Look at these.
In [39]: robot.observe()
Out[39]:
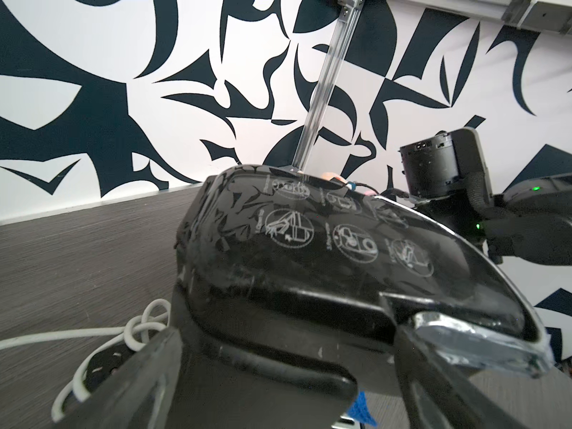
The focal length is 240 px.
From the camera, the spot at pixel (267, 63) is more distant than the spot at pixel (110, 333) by 273 mm.
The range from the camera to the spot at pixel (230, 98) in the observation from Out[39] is 513 mm.
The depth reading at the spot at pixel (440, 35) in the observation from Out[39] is 496 mm.
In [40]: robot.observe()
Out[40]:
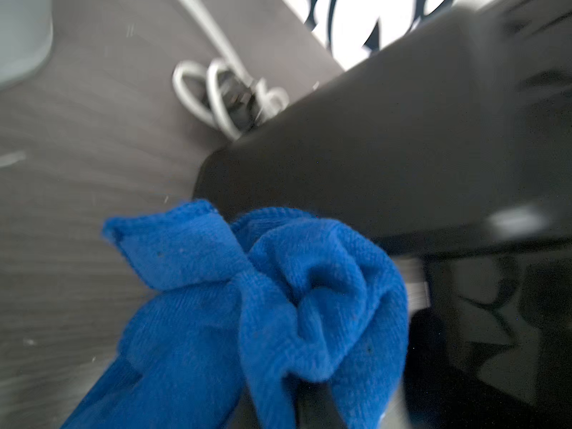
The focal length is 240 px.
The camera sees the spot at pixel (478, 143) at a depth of 84 mm.
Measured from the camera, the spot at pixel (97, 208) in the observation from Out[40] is 144 mm away.
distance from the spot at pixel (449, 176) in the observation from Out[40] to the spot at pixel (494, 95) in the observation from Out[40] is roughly 31 mm
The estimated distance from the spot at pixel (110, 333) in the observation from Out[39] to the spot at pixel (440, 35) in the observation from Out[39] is 733 mm.
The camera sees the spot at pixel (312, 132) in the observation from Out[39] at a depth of 747 mm.
